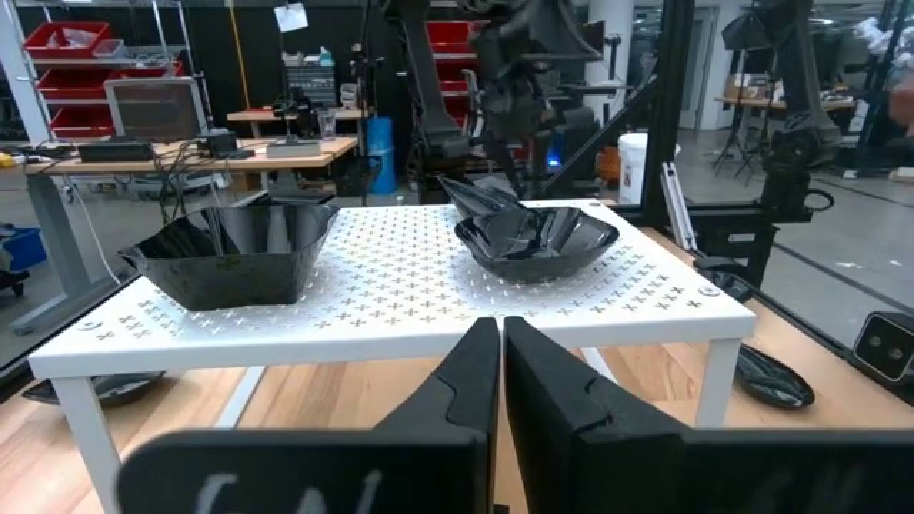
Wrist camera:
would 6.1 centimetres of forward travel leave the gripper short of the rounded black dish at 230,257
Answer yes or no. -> yes
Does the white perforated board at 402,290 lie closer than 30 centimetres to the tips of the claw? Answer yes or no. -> yes
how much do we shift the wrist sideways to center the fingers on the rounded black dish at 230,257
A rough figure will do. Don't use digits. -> left by eleven centimetres
